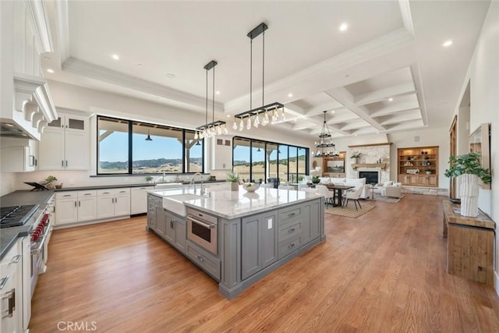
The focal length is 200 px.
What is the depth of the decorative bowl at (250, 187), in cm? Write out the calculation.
Edges: (243, 186), (259, 186)
True size ≈ 29.4 cm
Size in pixels = 259 − 243 = 16 px
Depth = focal length × true size / size in pixels = 200 × 29.4 / 16 = 367.5 cm
